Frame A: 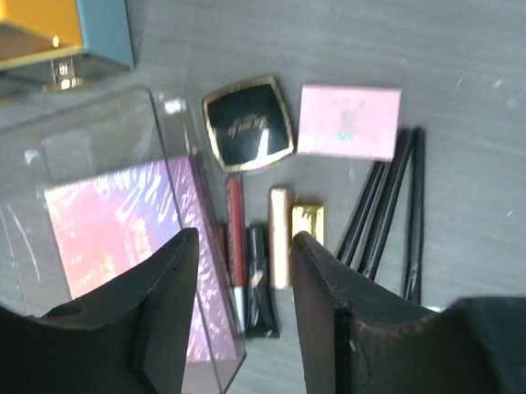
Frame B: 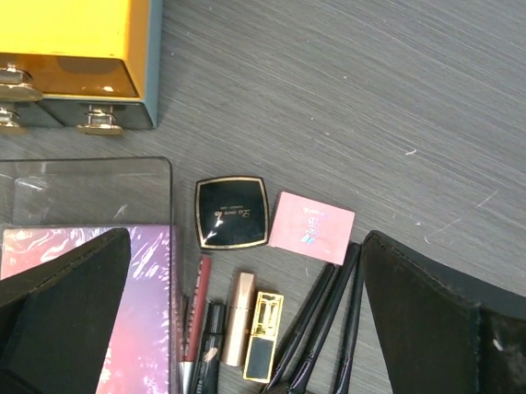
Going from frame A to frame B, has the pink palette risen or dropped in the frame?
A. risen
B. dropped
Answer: B. dropped
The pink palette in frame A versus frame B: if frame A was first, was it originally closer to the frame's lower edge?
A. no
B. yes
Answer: A. no
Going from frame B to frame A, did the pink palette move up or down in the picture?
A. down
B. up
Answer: B. up
